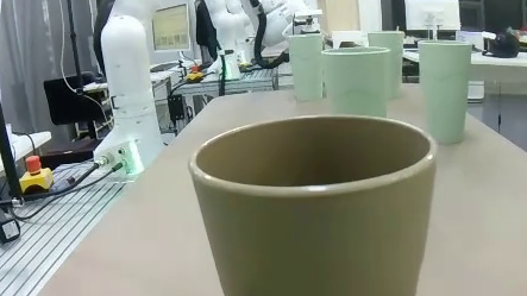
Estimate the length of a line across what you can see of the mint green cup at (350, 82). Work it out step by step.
True size ~ 7.6 cm
Endpoints: (325, 82), (387, 82)
Size in the image = 387 - 325 = 62 px
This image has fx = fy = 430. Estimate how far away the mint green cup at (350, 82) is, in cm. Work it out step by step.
Depth = focal length * true size / size in the image = 430 * 7.6 / 62 = 52.7 cm
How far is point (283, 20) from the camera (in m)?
1.22
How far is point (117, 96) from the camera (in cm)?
96.4
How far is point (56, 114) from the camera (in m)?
2.86
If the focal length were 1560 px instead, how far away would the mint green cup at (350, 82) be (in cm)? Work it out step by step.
Depth = focal length * true size / size in the image = 1560 * 7.6 / 62 = 191.2 cm
